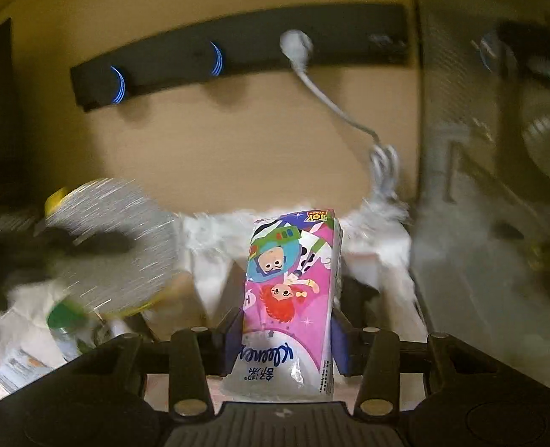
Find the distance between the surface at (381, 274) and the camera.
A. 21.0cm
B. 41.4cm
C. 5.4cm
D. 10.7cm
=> B.
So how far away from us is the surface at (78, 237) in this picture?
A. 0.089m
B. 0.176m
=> B.
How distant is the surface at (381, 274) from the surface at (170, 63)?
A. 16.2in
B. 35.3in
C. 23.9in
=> A.
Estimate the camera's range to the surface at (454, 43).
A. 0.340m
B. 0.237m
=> B.
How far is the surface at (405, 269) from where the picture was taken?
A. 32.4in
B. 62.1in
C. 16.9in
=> C.
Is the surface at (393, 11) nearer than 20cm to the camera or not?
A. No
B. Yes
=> A.
